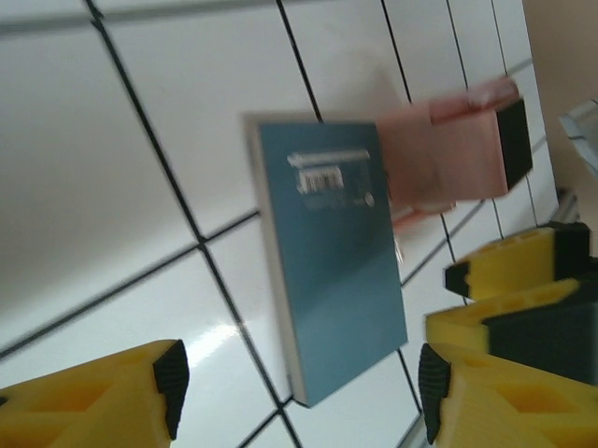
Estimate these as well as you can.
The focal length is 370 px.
If a pointer moved straight across the picture from right to left, would it pass the book at (332,251) before the pink gadget at (458,154)?
no
In the camera image, is it false that the book at (332,251) isn't on the pink gadget at (458,154)'s right?
no
